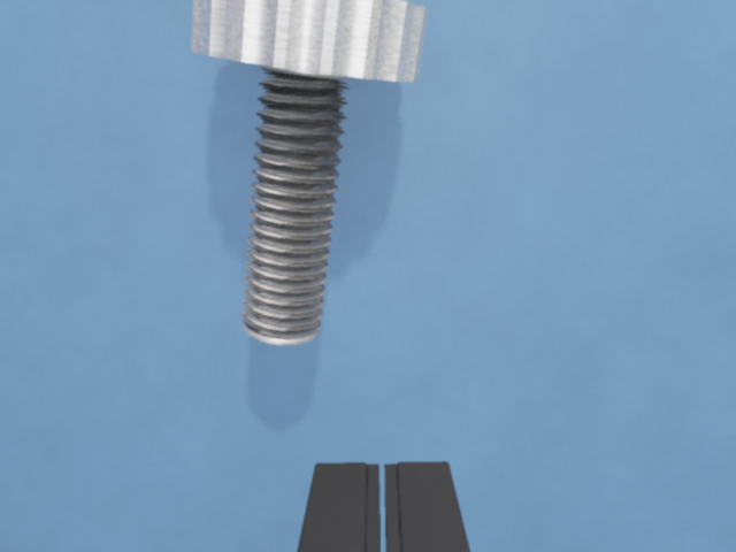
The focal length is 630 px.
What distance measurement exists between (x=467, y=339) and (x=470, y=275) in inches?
0.79

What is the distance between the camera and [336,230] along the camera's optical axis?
173mm

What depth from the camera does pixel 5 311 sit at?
180 mm

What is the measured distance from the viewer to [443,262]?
0.177 metres

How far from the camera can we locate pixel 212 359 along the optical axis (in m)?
0.186

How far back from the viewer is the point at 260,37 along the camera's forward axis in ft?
0.372

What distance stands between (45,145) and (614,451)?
7.40 inches

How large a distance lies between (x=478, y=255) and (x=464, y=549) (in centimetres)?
9.7

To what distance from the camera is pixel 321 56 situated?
0.370ft

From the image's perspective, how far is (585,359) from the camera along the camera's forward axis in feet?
0.618

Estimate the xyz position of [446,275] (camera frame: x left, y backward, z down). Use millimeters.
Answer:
(-22, -178, 0)

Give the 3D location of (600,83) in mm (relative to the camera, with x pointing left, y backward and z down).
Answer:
(-59, -161, -49)

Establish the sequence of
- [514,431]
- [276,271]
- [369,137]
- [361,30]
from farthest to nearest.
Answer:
[514,431]
[369,137]
[276,271]
[361,30]

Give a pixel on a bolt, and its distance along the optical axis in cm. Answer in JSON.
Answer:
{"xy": [301, 133], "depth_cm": 13.4}

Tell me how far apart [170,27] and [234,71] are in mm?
18

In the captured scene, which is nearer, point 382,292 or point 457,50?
point 457,50

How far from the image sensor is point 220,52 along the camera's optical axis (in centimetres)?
11.8

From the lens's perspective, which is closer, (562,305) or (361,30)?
(361,30)
